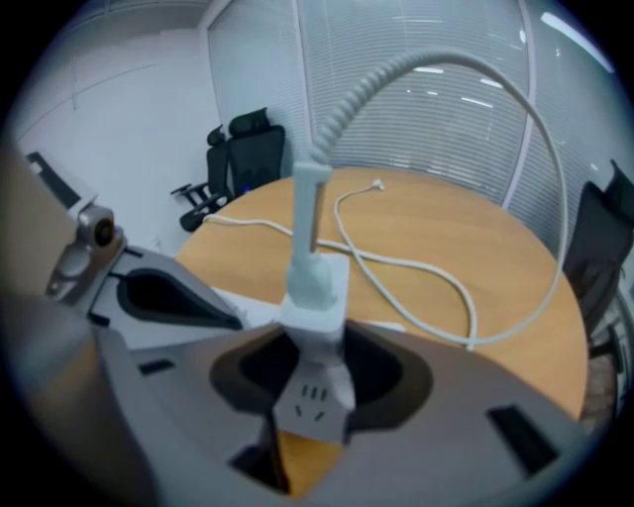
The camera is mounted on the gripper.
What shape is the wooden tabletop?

The tabletop is rounded.

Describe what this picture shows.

A robot gripper is around a white block with power socket slots and a white cable attached above it, over a wooden table in an office room with black chairs.

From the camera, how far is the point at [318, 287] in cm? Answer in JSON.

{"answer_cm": 6.6}

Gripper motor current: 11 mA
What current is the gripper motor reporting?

11 mA

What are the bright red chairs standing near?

The chairs are black, not red; they're near the table.

